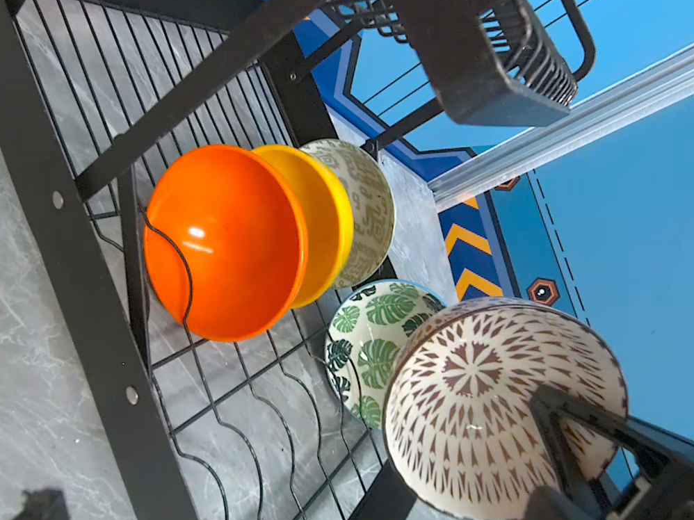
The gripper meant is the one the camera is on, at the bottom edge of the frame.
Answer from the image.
**How far do I need to slide sideways to line up with the orange bowl at (227, 211)? (in cm) Roughly is fine.**
Left 5 cm

**How far do I need to slide sideways to line up with the dish rack at (129, 63)? (in cm) Roughly is fine.**
Left 14 cm

**In the wrist camera's image, what's the vertical gap between the dish rack at (129, 63) and the gripper's pointing direction? (in cm) Roughly is fine.**
Up 4 cm

**How far from the camera would you say the orange bowl at (227, 211) is? (in cm) Roughly is fine.**
31 cm

